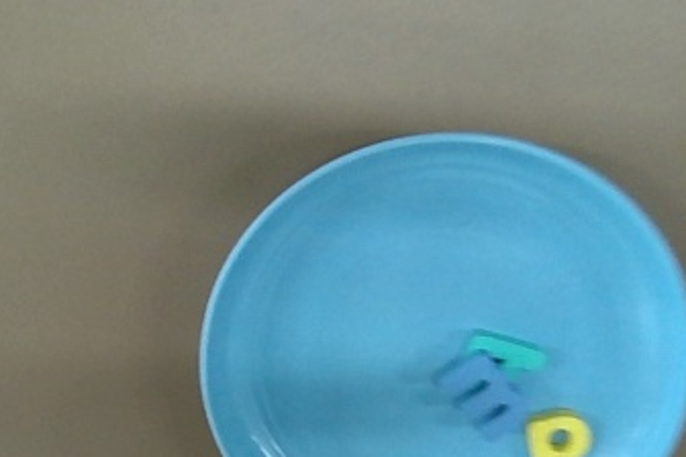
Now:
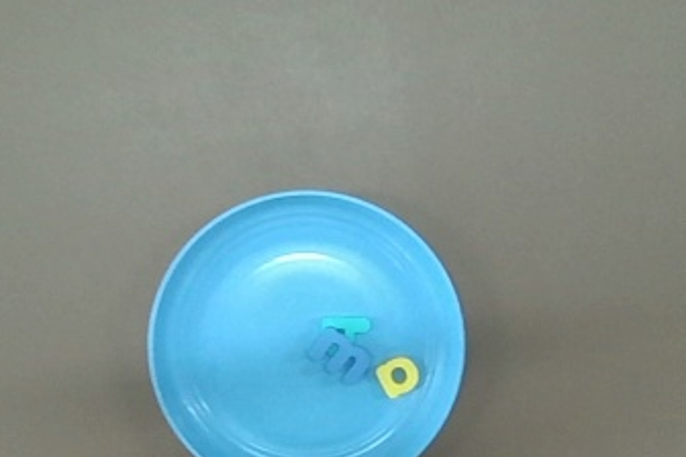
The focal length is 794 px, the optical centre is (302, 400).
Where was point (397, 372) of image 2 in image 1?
[558, 434]
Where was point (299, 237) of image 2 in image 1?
[476, 203]
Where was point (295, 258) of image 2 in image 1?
[460, 232]
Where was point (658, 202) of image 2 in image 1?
out of view
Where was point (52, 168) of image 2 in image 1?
out of view
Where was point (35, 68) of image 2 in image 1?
out of view
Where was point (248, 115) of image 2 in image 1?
out of view
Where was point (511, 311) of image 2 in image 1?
out of view
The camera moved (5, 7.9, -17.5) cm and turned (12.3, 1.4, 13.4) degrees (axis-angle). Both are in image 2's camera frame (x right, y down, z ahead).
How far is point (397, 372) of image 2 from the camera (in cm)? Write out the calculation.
Same point in image 1: (558, 434)
Lens distortion: small
With the camera's turn undone = (558, 434) rotated by (-12.3, -1.4, -13.4) degrees = (564, 546)
Parallax in y = 546 - 372 = 174 px
Pixels from centre = 546 - 400 = 146 px
Depth = (focal length * move down - pixels from centre * move ahead) / parallax = (794 * 7.9 - 146 * (-17.5)) / 174 = (6272.6 - (-2555)) / 174 = 8827.6 / 174 = 50.7 cm
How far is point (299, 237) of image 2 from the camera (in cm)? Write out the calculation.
Same point in image 1: (476, 203)
Lens distortion: small
With the camera's turn undone = (476, 203) rotated by (-12.3, -1.4, -13.4) degrees = (421, 345)
Parallax in x = 421 - 299 = 122 px
Pixels from centre = 421 - 302 = 119 px
Depth = (focal length * move right - pixels from centre * move ahead) / parallax = (794 * 5 - 119 * (-17.5)) / 122 = (3970 - (-2082.5)) / 122 = 6052.5 / 122 = 49.6 cm
